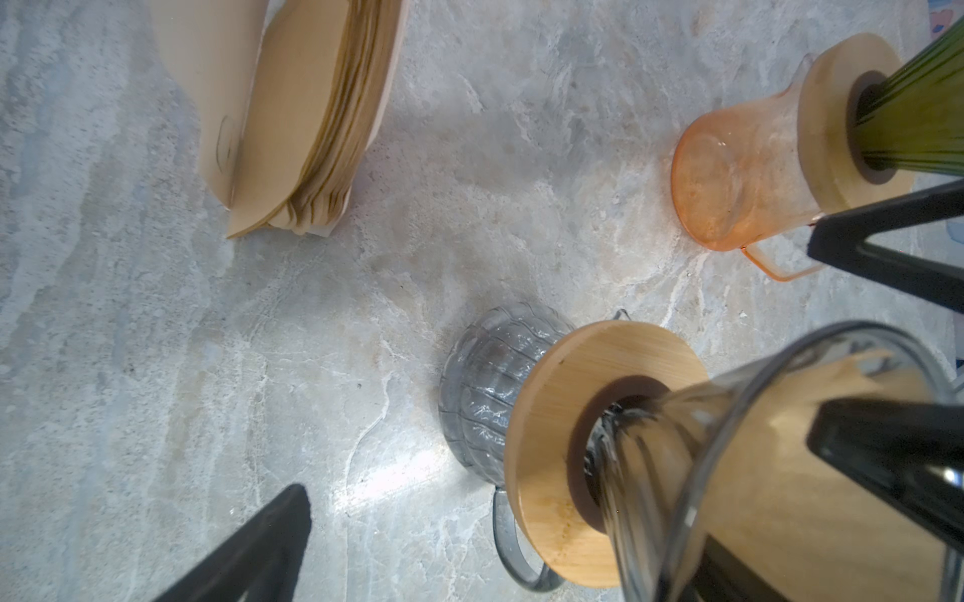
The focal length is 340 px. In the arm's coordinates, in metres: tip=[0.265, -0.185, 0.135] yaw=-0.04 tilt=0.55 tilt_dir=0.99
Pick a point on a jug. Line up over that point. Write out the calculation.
Jug: at (480, 397)
Where the gripper would land: (410, 392)
Offset right in the picture: about 0.031 m
Offset up in the picture: about 0.006 m
Picture right, in the arm's axes = (cos(yaw), sin(yaw)) = (cos(-0.04), sin(-0.04)) = (0.999, -0.040)
Picture up, in the arm's axes = (-sin(yaw), cos(yaw)) = (0.040, 0.999)
Move = offset right * picture right + offset up * picture up = 0.031 * (0.999, -0.040) + 0.006 * (0.040, 0.999) = (0.031, 0.005) m
Goal = tip + move = (0.265, -0.185) + (0.031, 0.005) = (0.296, -0.180) m
Length of the move = sqrt(0.031^2 + 0.005^2) = 0.031 m
Already lined up (within 0.02 m)? 0.031 >= 0.02, so no
